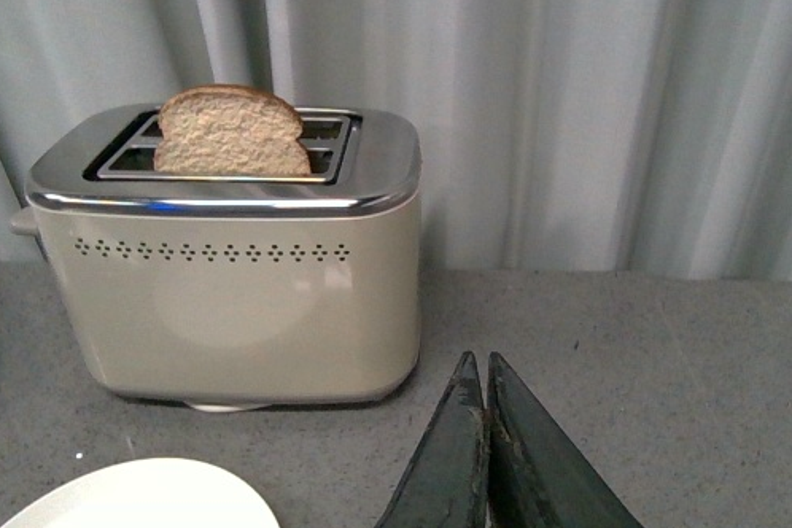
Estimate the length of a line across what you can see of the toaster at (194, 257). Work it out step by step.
Real size ≈ 23.7 cm
Opposite edges: (46, 256), (418, 259)
Size in the image = √((418 − 46)² + (259 − 256)²) = 372 px
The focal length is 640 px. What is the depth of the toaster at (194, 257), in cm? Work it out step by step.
Distance from the camera = focal length × real size ÷ size in the image = 640 × 23.7 ÷ 372 = 40.8 cm
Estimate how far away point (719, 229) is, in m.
0.598
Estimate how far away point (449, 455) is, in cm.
7.5
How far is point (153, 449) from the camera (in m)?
0.436
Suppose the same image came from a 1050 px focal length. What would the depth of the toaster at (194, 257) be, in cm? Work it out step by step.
Distance from the camera = focal length × real size ÷ size in the image = 1050 × 23.7 ÷ 372 = 66.9 cm
